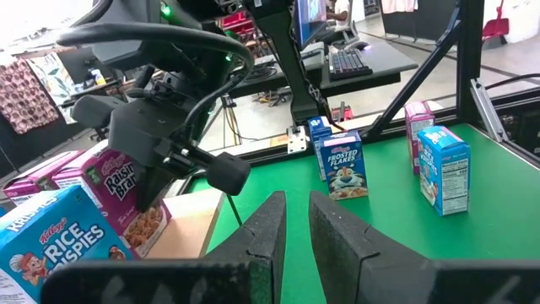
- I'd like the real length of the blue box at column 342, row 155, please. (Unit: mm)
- 126 mm
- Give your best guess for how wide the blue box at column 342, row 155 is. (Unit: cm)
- 7 cm
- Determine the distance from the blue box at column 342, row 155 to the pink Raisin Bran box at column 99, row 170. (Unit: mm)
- 369 mm
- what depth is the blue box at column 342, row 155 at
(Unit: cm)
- 49 cm
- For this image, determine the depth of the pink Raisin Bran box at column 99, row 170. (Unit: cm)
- 28 cm
